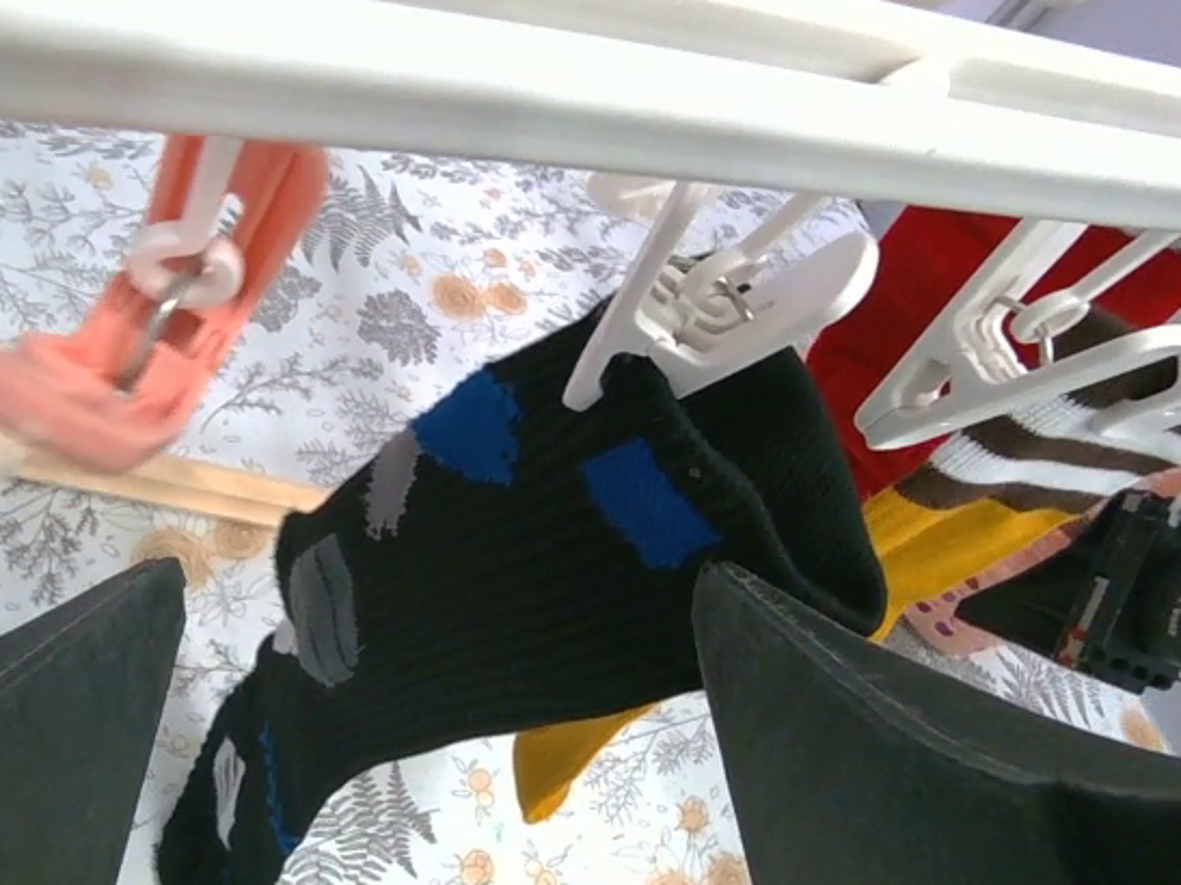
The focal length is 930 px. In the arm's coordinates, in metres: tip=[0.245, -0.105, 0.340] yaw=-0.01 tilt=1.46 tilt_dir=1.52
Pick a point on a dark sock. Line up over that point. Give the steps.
Dark sock: at (491, 566)
Spot straight below the gripper: (440, 573)
Error right in the picture ≈ 0.022 m
Error up in the picture ≈ 0.018 m
Picture right, in the arm's axes = (cos(yaw), sin(yaw)) = (cos(-0.01), sin(-0.01)) = (1.000, -0.010)
Picture up, in the arm's axes = (-sin(yaw), cos(yaw)) = (0.010, 1.000)
Move = error right × picture right + error up × picture up = 0.022 × (1.000, -0.010) + 0.018 × (0.010, 1.000) = (0.022, 0.018) m
Goal = tip + move = (0.245, -0.105) + (0.022, 0.018) = (0.267, -0.087) m
Distance to move = √(0.022² + 0.018²) = 0.028 m
Already lined up (within 0.02 m)? 0.028 ≥ 0.02, so no
